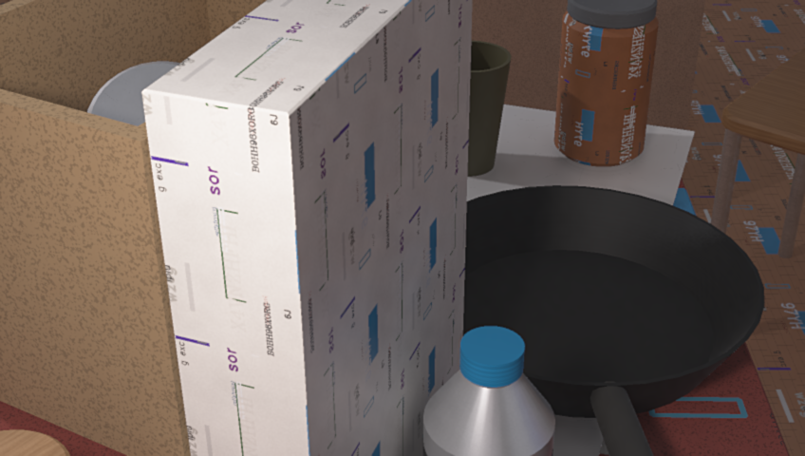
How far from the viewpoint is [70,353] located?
65.5cm

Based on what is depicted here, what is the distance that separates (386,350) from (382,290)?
0.116ft

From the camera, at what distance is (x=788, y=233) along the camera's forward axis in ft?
7.47

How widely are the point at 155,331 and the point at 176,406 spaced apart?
4.9cm

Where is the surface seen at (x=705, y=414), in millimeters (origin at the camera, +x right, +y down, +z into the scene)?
(189, 116, 705)

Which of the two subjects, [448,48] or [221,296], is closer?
[221,296]

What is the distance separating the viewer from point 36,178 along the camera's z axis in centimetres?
59.5

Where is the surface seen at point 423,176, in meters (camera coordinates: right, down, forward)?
(0.010, -0.023, 0.512)

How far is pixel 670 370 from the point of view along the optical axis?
73.6 centimetres

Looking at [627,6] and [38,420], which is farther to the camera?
[627,6]

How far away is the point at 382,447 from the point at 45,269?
229mm

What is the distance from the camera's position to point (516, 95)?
2.29 m

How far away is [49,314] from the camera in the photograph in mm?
647

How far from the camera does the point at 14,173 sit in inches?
23.72

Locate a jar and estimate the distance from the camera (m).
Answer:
(605, 80), 0.935 m

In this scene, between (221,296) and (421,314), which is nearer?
(221,296)

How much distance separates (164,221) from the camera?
1.328ft

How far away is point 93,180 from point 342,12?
0.20 meters
